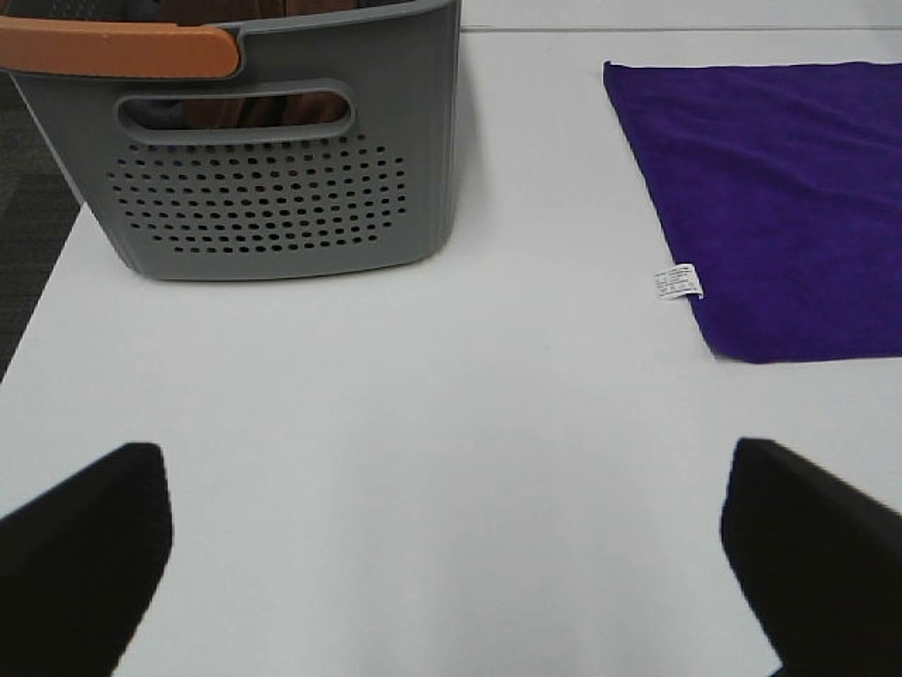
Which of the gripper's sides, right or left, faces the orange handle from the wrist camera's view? left
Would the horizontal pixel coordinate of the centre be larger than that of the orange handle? yes
